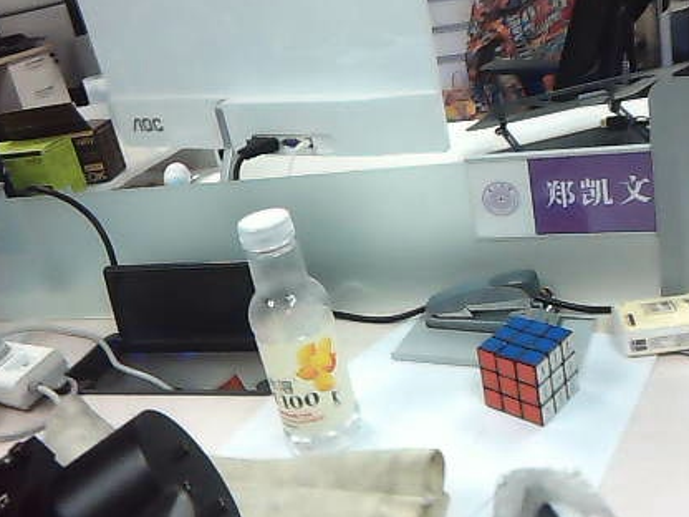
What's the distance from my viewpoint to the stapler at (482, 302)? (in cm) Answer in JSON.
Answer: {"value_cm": 73.1}
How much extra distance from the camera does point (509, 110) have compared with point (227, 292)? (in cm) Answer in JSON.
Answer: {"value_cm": 25.3}
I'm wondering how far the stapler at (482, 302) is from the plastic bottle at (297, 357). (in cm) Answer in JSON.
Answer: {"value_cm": 22.0}
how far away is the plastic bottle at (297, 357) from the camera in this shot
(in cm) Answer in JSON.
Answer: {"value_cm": 59.6}
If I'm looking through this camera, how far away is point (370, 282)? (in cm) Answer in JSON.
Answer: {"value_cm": 82.9}
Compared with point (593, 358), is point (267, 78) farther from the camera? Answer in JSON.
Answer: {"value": true}
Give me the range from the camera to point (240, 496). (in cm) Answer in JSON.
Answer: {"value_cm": 55.4}
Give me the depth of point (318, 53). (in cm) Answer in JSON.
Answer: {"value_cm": 89.2}
